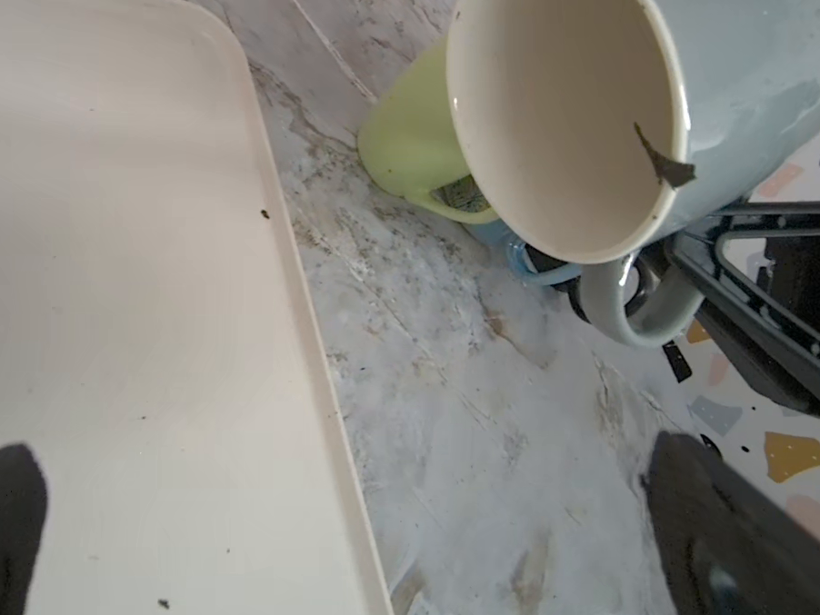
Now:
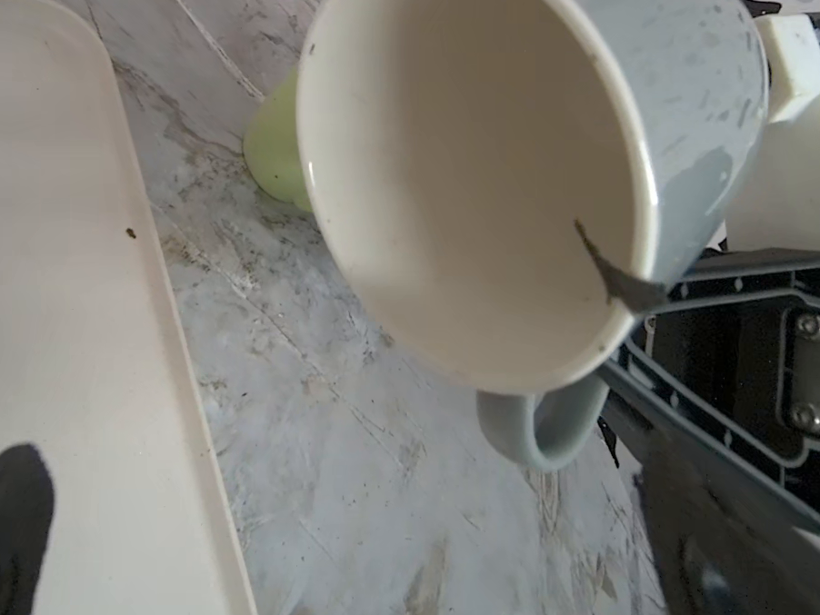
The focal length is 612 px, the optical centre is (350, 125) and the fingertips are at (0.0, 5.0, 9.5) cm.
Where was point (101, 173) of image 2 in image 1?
[238, 160]
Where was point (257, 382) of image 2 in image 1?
[373, 359]
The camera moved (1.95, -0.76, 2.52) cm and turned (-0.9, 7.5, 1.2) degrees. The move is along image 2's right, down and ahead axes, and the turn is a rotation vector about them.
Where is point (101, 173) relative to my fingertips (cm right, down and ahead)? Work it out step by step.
Match in image 1: (238, 160)
Lens distortion: small
With the camera's turn undone = (238, 160) rotated by (0.9, -7.5, -1.2) degrees = (154, 155)
Disparity in x = 154 − 101 = 53 px
Pixels from centre = 154 − 350 = -196 px
Depth = (focal length × move right − pixels from centre × move ahead) / disparity = (612 × 1.95 − (-196) × 2.52) / 53 = (1193.4 − (-493.92)) / 53 = 1687.32 / 53 = 31.8 cm
Right of the camera ≈ -12.9 cm
Down from the camera ≈ 2.3 cm
From the fingertips = (right, down, depth) − fingertips = (-12.9, 2.3, 31.8) − (0.0, 5.0, 9.5) = (-12.9, -2.7, 22.3) cm
Between the fingers? no
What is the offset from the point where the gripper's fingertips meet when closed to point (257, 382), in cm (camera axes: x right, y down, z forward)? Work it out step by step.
Match in image 1: (373, 359)
Lens distortion: small
With the camera's turn undone = (373, 359) rotated by (0.9, -7.5, -1.2) degrees = (298, 349)
Disparity in x = 298 − 257 = 41 px
Pixels from centre = 298 − 350 = -52 px
Depth = (focal length × move right − pixels from centre × move ahead) / disparity = (612 × 1.95 − (-52) × 2.52) / 41 = (1193.4 − (-131.04)) / 41 = 1324.44 / 41 = 32.3 cm
Right of the camera ≈ -4.9 cm
Down from the camera ≈ 12.6 cm
From the fingertips = (right, down, depth) − fingertips = (-4.9, 12.6, 32.3) − (0.0, 5.0, 9.5) = (-4.9, 7.6, 22.8) cm
Between the fingers? no
